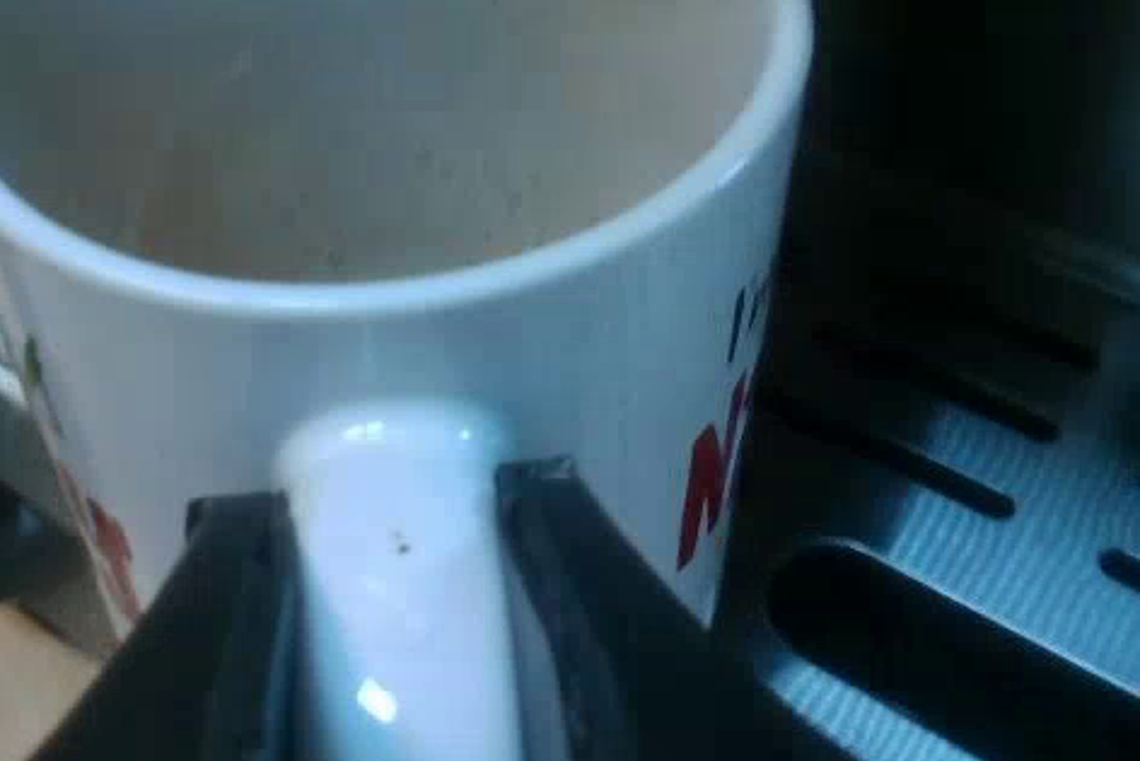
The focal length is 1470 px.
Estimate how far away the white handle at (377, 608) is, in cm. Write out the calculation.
Physical size ≈ 1.4 cm
Edges: (302, 613), (504, 600)
Size in pixels = √((504 - 302)² + (613 - 600)²) = 202 px
Depth = focal length · physical size / size in pixels = 1470 · 1.4 / 202 = 10.2 cm
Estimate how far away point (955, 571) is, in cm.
20.0
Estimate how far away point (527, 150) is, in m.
0.180
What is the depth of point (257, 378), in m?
0.117
